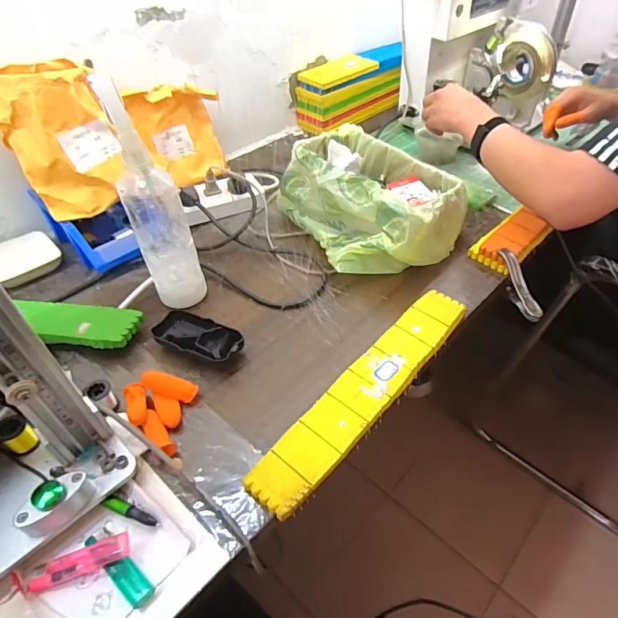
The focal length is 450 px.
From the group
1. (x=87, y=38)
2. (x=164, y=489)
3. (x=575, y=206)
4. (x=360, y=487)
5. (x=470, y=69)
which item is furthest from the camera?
(x=360, y=487)

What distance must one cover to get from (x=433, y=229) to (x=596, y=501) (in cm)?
84.3

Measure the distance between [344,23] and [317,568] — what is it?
119.8 centimetres

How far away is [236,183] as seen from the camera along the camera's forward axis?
2.515ft

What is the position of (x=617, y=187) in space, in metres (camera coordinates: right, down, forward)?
(0.385, -0.151, 0.518)

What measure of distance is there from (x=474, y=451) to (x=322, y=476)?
83.9cm

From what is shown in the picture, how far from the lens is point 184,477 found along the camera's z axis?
1.450ft

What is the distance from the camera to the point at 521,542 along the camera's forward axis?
979 mm

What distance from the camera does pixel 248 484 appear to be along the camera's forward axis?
0.433 meters

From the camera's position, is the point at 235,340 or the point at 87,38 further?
the point at 87,38

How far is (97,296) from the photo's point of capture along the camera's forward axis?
2.179ft

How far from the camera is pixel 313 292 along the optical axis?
0.627 meters

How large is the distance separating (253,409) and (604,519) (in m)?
0.944

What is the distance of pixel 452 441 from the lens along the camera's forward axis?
115.6 centimetres

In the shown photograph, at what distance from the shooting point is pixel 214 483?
0.452m

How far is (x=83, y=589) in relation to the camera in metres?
0.392

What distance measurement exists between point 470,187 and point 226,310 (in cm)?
49.2

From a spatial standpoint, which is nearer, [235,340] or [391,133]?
[235,340]

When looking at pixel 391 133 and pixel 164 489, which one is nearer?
pixel 164 489

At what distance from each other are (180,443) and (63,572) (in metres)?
0.141

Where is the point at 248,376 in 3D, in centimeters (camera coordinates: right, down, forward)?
(-6.9, 8.2, 54.4)

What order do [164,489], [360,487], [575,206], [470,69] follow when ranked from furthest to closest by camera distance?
[360,487] > [470,69] > [575,206] > [164,489]

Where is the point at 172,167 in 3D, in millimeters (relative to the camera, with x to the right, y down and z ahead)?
(-229, -243, 801)
